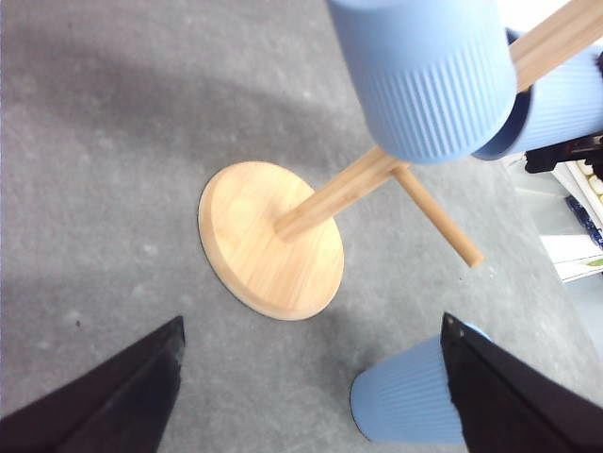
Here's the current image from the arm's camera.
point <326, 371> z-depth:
36 centimetres
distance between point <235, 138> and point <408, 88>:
25 centimetres
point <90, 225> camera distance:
29 centimetres
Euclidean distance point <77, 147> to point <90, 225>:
6 centimetres
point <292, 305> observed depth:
35 centimetres
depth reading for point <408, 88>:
20 centimetres
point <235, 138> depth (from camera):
42 centimetres
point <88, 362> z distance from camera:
25 centimetres
